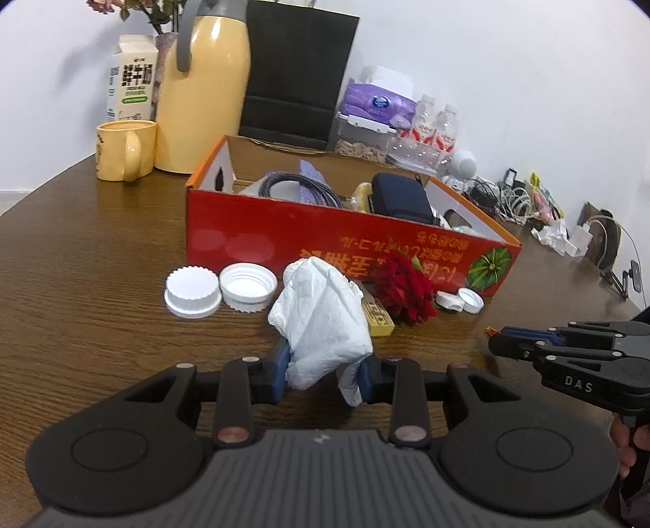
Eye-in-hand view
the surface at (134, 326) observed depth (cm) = 17
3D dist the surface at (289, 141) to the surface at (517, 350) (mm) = 511
